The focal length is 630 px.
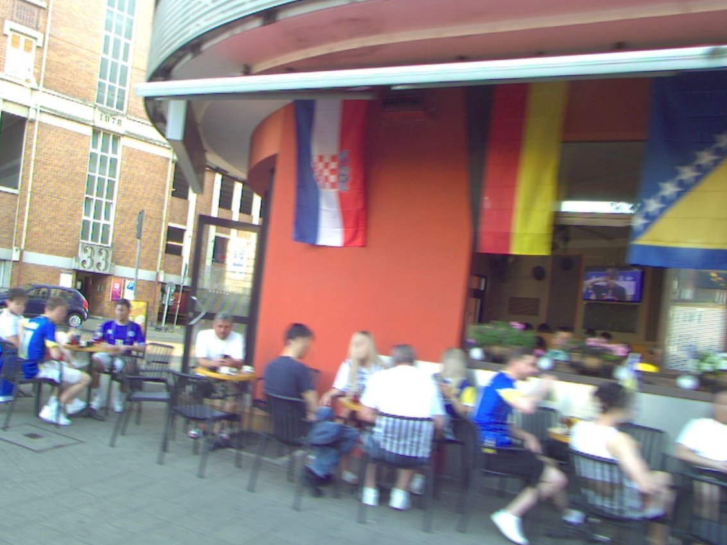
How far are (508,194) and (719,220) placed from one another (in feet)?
5.29

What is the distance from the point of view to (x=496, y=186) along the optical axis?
593cm

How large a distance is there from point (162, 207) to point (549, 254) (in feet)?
89.7

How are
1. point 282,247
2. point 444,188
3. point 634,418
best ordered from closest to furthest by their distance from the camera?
point 634,418 → point 444,188 → point 282,247

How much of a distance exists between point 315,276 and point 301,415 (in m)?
2.53

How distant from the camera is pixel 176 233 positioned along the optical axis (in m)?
33.6

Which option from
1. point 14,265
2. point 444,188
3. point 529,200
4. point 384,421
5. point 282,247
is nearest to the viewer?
point 384,421

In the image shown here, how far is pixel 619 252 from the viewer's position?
14.2m

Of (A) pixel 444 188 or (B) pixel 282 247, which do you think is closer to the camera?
(A) pixel 444 188

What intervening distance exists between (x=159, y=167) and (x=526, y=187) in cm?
2730

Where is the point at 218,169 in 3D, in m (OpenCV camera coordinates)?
(-2.81, -1.90, 12.20)

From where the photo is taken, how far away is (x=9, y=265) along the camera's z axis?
25.7 metres

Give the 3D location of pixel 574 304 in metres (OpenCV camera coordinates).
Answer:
(4.67, 0.72, 14.69)

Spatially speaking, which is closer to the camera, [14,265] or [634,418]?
[634,418]

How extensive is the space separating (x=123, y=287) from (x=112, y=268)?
106cm

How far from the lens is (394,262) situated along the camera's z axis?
6.52 metres

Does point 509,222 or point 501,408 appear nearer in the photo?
point 501,408

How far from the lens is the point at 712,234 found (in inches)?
207

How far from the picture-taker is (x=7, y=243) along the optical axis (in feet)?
84.1

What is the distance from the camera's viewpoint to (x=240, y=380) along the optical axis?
5.85 metres

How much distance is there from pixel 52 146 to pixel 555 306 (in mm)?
22200

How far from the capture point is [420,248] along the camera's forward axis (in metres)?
6.46

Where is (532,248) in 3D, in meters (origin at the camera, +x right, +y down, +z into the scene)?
(1.47, -0.20, 5.80)
